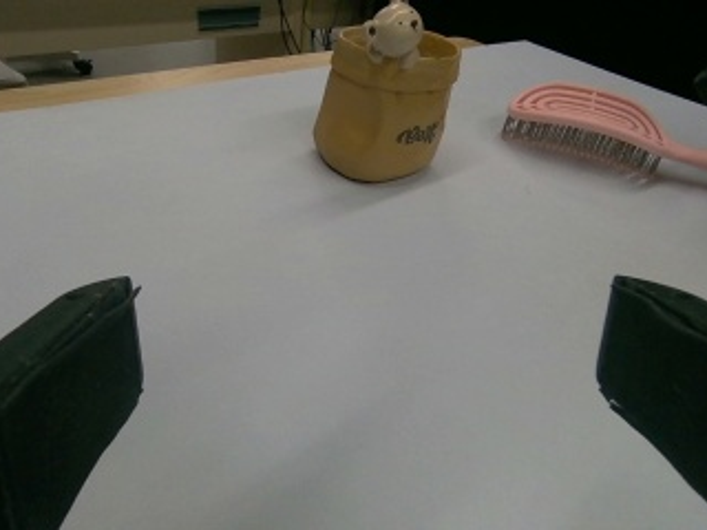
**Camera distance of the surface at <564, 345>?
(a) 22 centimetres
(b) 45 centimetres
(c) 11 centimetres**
a

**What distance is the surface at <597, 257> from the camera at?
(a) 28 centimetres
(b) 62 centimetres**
a

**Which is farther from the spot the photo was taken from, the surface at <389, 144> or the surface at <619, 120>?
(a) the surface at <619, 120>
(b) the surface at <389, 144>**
a

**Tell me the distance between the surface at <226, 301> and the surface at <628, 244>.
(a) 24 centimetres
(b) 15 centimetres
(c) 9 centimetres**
a

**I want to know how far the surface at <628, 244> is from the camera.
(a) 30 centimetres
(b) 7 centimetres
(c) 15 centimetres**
a

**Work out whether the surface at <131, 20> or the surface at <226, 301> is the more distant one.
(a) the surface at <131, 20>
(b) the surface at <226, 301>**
a

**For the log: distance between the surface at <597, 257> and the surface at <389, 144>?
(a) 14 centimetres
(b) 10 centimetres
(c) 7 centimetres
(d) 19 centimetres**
a

